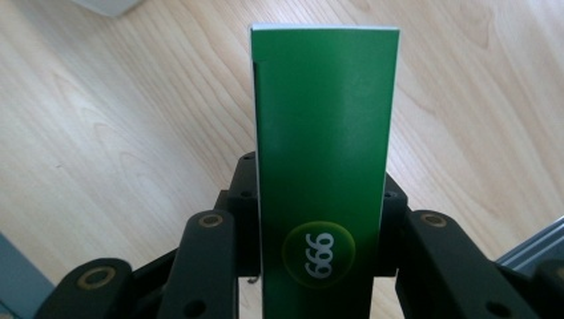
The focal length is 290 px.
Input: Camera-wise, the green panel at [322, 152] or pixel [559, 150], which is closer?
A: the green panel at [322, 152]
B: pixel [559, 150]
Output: A
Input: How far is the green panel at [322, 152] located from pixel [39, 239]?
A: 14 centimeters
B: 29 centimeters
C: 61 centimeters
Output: B
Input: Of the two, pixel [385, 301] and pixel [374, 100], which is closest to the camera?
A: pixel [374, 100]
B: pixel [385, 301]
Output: A
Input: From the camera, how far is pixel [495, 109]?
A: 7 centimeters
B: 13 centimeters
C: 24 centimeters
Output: C
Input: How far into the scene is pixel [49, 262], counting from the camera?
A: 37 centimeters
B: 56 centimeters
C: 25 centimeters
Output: C
